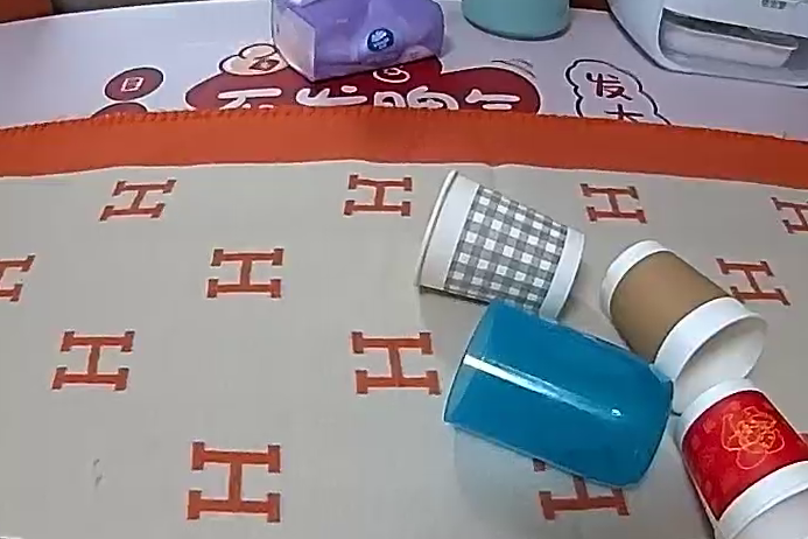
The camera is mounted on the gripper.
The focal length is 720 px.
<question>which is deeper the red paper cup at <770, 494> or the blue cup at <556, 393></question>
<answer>For the red paper cup at <770, 494> versus the blue cup at <556, 393>, the deeper object is the blue cup.</answer>
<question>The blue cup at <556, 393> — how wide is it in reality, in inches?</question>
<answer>The estimated width of the blue cup at <556, 393> is 2.5 in.</answer>
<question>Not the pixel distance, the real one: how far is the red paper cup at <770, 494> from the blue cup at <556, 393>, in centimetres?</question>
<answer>From the red paper cup at <770, 494> to the blue cup at <556, 393> it is 11.0 cm.</answer>
